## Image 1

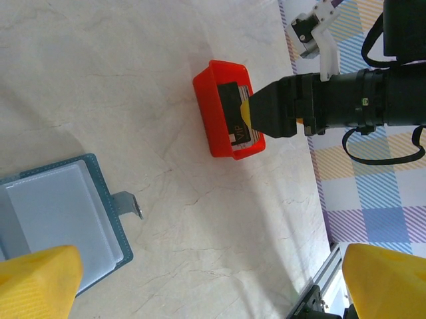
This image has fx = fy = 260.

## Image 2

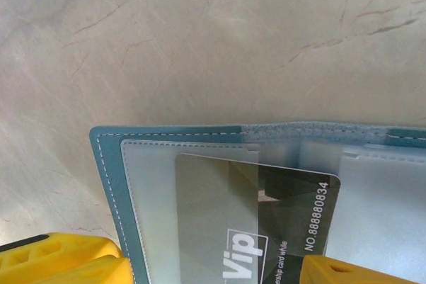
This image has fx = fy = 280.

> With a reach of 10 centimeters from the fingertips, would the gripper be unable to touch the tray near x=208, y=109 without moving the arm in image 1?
Yes
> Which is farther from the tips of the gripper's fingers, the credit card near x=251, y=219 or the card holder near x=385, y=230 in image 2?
The card holder
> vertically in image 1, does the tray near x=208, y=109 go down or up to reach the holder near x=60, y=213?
Down
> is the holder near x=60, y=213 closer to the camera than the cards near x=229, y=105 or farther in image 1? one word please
Closer
